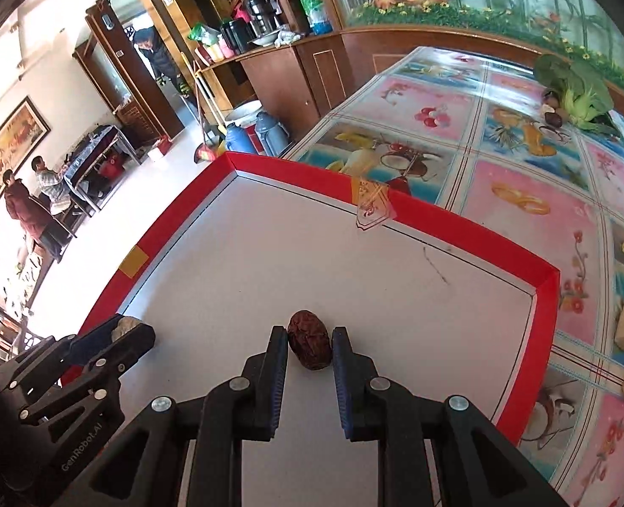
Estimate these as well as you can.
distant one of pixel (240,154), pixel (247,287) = Pixel (240,154)
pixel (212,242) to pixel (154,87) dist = 342 centimetres
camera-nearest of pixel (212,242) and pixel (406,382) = Pixel (406,382)
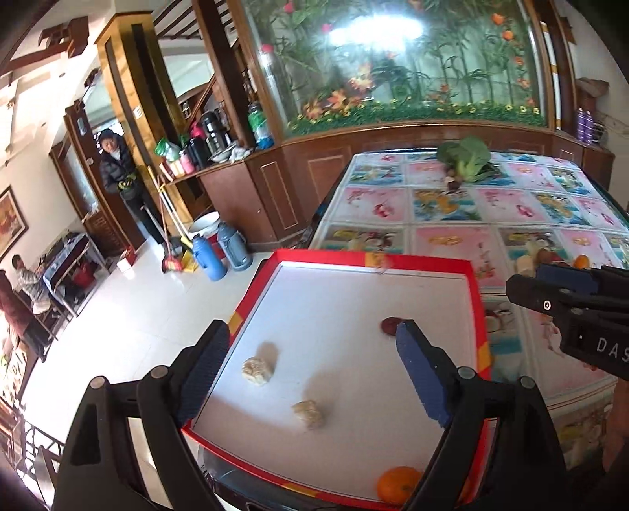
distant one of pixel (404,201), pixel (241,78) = Pixel (241,78)
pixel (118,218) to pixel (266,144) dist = 254 centimetres
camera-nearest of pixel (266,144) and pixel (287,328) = Pixel (287,328)
